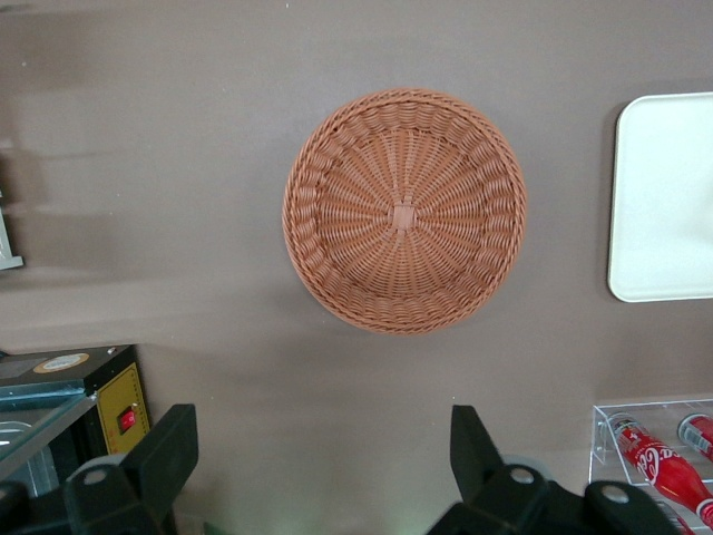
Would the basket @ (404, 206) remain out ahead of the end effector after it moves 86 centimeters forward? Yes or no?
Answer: no
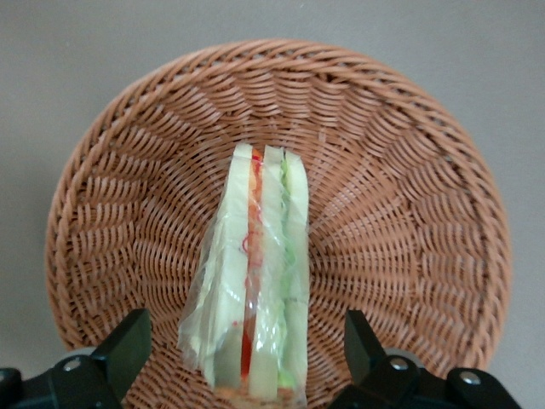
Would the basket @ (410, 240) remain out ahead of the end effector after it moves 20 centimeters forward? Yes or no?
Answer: no
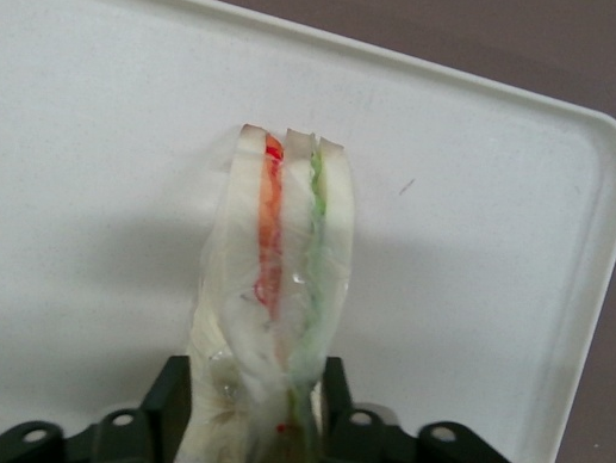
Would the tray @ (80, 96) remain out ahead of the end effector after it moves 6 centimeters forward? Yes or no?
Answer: no
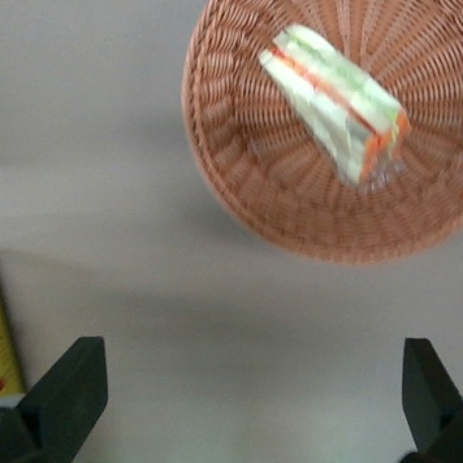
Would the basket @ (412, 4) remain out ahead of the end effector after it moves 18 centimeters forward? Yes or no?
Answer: yes
